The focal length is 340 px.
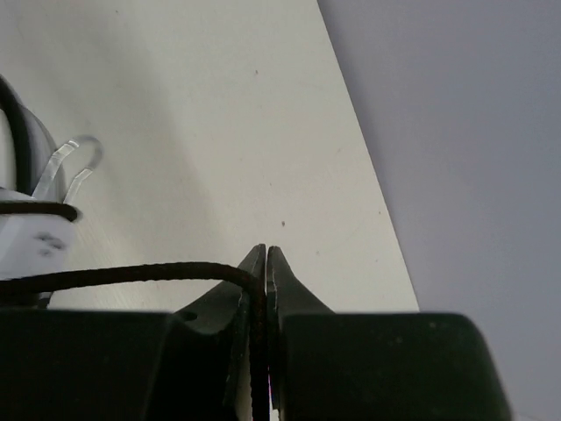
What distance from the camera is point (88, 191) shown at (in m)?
0.33

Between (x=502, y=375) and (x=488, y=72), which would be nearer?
(x=488, y=72)

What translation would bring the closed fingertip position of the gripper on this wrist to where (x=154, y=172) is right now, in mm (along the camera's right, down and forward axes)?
(-130, -64, 222)

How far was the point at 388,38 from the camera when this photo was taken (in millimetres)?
492

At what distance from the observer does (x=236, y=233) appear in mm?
423

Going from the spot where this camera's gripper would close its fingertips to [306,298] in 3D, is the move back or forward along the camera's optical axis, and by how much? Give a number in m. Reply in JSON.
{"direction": "back", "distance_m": 0.060}

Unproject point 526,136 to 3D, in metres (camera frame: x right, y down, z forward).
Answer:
(0.301, -0.097, 0.416)

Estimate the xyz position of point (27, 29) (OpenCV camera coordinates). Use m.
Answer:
(-0.234, -0.172, 0.314)

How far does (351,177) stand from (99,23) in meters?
0.39

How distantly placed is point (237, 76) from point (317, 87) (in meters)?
0.14

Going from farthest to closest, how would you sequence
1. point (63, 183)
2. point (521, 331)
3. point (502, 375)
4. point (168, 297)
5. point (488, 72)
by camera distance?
point (502, 375) > point (521, 331) > point (488, 72) > point (168, 297) > point (63, 183)

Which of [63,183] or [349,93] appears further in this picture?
[349,93]

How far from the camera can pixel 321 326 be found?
0.03 m

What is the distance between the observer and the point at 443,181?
1.691 feet

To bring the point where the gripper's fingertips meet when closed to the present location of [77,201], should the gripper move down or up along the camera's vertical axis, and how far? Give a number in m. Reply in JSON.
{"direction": "up", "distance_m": 0.030}

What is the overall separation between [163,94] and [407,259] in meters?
0.48

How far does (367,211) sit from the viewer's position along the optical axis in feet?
1.86

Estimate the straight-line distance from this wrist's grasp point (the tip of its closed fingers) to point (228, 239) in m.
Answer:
0.27

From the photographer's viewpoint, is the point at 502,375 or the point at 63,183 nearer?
the point at 63,183

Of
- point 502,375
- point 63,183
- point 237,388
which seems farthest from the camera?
point 502,375

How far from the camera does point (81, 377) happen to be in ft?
0.10

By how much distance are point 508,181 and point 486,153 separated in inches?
1.82

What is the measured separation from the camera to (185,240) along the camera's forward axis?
384 millimetres

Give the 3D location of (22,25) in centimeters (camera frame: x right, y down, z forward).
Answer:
(-23.7, -17.4, 31.2)

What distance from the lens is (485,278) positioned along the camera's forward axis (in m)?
0.53

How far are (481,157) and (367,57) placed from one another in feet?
0.74

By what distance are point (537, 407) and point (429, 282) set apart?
0.25m
